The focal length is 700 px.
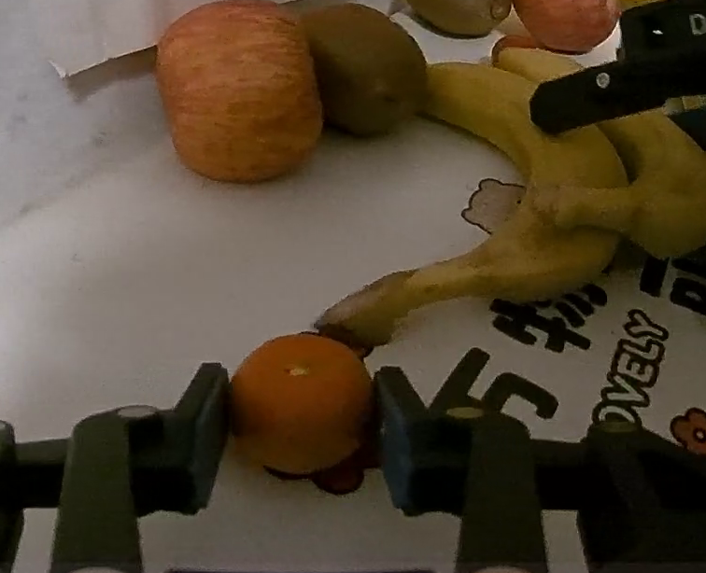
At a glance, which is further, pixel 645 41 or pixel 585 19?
pixel 585 19

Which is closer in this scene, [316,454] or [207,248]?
[316,454]

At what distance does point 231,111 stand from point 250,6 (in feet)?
0.130

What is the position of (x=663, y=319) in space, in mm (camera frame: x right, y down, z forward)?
(104, 13, 216)

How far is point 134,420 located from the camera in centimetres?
10.4

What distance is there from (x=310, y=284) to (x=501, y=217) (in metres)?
0.081

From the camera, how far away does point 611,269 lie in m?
0.234

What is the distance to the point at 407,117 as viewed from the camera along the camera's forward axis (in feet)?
0.903

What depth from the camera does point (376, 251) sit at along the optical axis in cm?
23.0

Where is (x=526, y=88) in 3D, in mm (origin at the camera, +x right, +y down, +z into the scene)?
(74, -82, 276)

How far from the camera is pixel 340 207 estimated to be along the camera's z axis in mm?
245

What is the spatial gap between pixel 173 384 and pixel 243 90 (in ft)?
0.324

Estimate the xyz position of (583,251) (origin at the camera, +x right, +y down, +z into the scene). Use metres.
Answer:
(0.071, -0.010, 0.206)

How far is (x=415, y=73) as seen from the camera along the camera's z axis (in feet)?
0.879

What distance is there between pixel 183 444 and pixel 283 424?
3.5cm

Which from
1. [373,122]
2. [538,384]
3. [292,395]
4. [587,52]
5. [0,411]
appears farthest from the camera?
[587,52]

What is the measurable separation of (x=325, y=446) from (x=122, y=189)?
0.470 ft

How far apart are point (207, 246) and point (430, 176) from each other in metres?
0.095

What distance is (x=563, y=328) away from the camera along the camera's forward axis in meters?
0.210

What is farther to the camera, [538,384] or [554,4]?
[554,4]

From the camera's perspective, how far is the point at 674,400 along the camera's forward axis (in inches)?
7.49

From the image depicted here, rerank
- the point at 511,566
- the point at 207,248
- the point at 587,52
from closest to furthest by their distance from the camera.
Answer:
the point at 511,566, the point at 207,248, the point at 587,52

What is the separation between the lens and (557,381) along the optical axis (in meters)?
0.194
